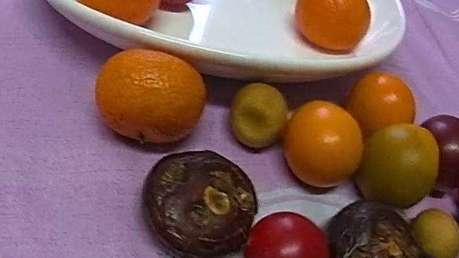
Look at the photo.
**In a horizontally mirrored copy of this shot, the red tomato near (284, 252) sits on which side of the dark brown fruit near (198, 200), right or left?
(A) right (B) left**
B

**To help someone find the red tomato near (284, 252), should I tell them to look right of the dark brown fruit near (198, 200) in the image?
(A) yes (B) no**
A

